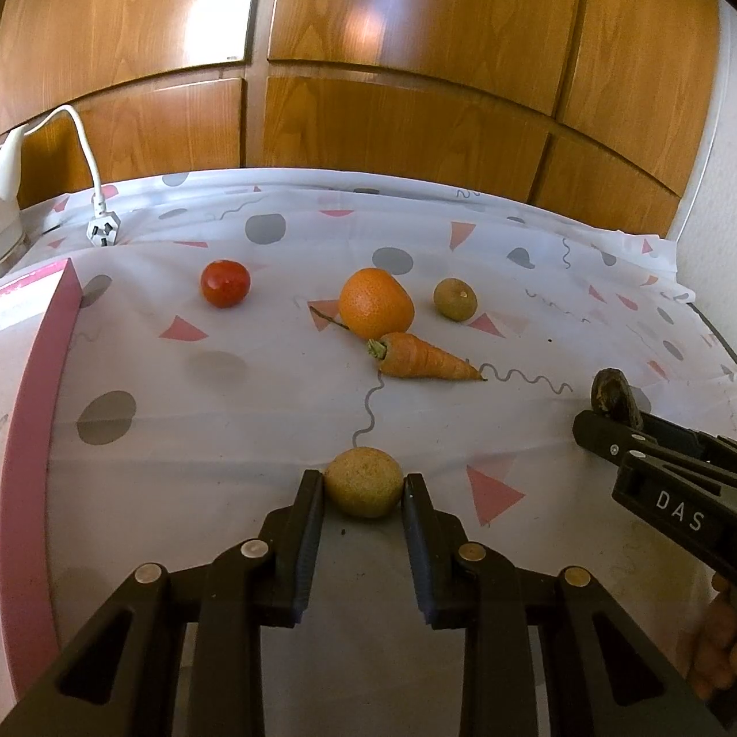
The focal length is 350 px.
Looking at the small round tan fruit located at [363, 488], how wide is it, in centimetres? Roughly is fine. 3 centimetres or so.
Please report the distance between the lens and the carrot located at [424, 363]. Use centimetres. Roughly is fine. 16 centimetres or so.
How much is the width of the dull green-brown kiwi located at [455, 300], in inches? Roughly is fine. About 1 inch.
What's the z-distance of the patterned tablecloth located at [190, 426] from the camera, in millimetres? Approximately 128 millimetres.
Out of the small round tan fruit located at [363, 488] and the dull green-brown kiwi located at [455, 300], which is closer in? The small round tan fruit is nearer.
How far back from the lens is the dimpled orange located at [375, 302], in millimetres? Approximately 167 millimetres.
